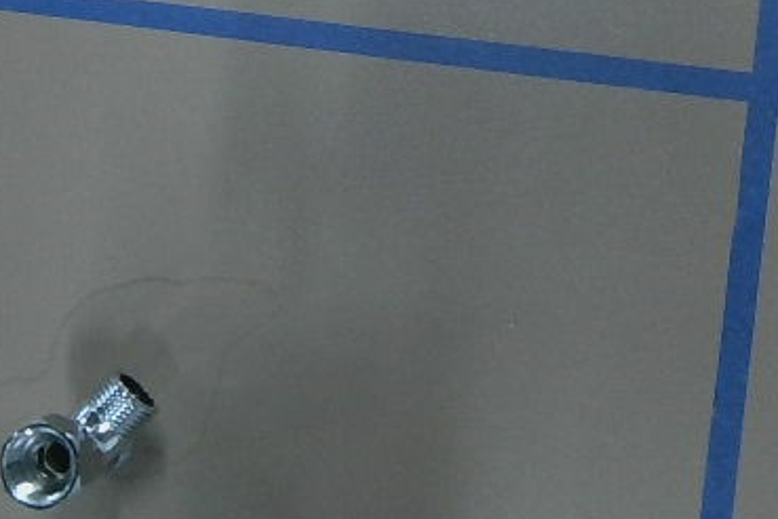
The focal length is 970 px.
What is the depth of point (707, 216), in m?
0.327
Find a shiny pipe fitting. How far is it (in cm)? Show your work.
Pixel: (47, 460)
Endpoints: (5, 484), (152, 402)
Apparent size = √((152 - 5)² + (484 - 402)²) = 168 px
True size ≈ 4.9 cm
Depth = focal length × true size / apparent size = 970 × 4.9 / 168 = 28.3 cm
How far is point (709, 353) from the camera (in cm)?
32.2
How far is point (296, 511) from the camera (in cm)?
33.0
